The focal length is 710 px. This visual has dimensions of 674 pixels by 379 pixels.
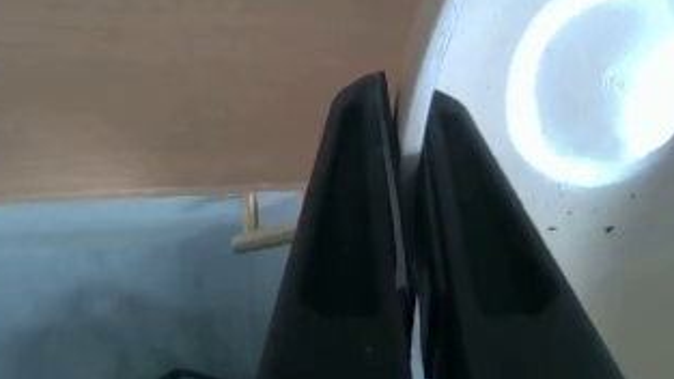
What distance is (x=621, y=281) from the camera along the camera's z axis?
17.4cm

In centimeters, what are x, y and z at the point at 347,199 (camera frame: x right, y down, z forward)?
(0.2, 0.1, 9.5)

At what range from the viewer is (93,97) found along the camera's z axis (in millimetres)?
171

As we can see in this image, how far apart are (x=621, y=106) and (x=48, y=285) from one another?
821 mm

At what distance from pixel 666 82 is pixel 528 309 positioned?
11.9 cm

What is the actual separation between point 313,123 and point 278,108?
0.011m

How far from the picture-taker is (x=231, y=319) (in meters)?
0.956

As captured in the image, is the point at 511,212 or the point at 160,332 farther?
the point at 160,332

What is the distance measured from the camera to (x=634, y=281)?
0.174 m

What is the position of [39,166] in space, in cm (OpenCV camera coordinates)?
(-6.9, -0.5, 16.3)

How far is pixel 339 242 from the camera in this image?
3.51 inches

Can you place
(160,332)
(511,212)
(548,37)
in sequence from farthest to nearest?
(160,332)
(548,37)
(511,212)

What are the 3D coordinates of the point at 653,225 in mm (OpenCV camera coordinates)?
(81, 9, 178)

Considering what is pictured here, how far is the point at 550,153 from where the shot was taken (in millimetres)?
170

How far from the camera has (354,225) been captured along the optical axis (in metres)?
0.092

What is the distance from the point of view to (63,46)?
170mm

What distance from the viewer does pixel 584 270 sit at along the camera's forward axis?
172 millimetres

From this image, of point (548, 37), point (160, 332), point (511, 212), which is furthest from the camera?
point (160, 332)

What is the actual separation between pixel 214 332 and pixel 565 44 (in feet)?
2.756

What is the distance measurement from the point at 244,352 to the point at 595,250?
2.737 ft
